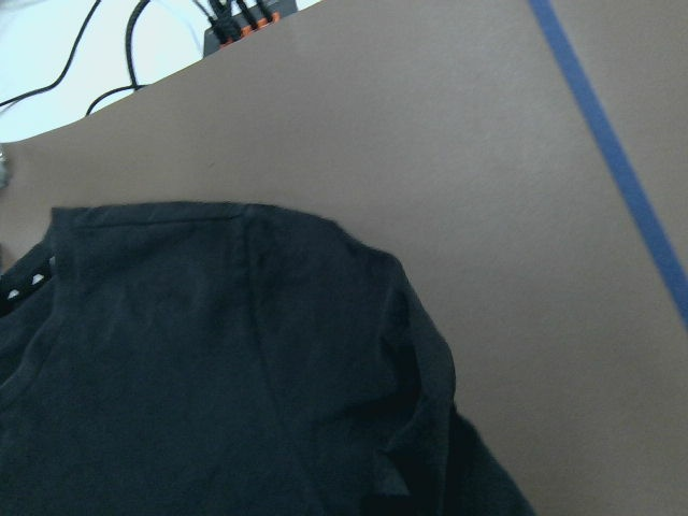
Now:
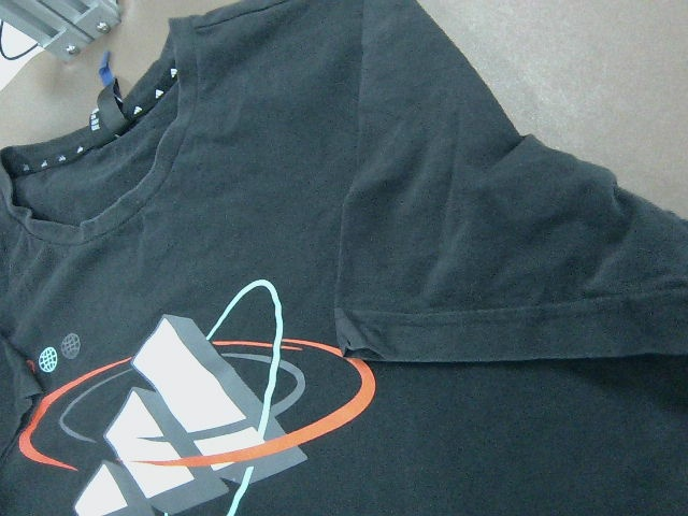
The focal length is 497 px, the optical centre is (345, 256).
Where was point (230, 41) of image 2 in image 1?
[111, 248]
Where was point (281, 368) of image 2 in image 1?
out of view
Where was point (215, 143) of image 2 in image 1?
[85, 358]
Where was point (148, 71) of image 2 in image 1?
[28, 254]
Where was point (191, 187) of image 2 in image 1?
[57, 401]
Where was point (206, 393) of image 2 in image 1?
out of view
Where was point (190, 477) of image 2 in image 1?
out of view
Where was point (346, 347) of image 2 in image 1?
out of view
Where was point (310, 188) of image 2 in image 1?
[171, 436]
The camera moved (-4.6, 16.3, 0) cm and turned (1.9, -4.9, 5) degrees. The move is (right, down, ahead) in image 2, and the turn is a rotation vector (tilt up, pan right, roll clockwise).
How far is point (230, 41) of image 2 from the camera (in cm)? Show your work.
Match in image 1: (111, 248)
Lens distortion: small
With the camera's turn undone = (111, 248) rotated by (-1.9, 4.9, -5) degrees = (162, 282)
Shift in y = 282 - 41 = 241 px
Pixels from centre = 282 - 256 = 26 px
Depth = (focal length · move down - pixels from centre · move ahead) / shift = (497 · 16.3 - 26 · 0) / 241 = (8101.1 - 0) / 241 = 8101.1 / 241 = 33.6 cm
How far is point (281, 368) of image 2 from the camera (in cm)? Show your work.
Match in image 1: out of view, so can't triangulate
Estimated depth ≈ 27.9 cm
